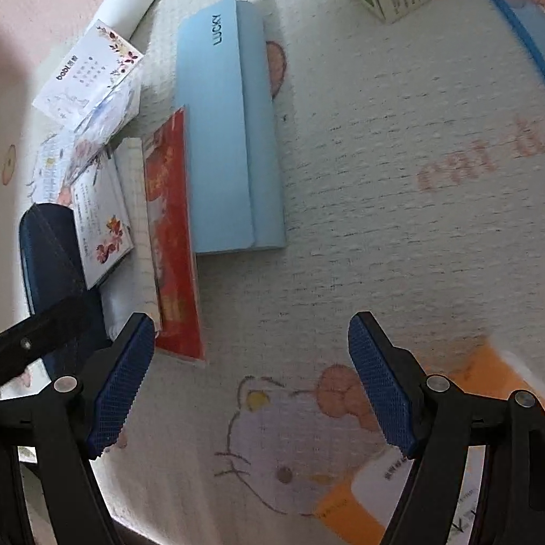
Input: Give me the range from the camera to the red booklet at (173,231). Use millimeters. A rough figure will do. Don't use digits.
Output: One hundred seventy-nine millimetres.
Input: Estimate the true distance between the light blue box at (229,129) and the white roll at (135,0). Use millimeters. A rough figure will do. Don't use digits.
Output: One hundred ninety-six millimetres.
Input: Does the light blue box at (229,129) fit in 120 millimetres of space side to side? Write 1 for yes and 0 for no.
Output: 1
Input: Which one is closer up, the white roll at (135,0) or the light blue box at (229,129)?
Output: The light blue box.
